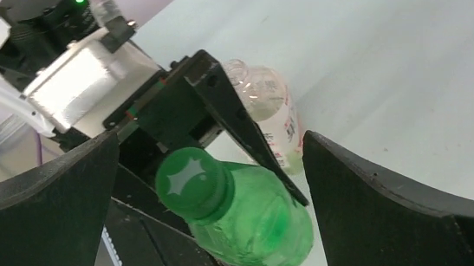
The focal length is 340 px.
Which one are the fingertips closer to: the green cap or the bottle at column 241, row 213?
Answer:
The green cap.
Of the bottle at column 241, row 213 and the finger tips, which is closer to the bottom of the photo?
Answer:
The bottle at column 241, row 213.
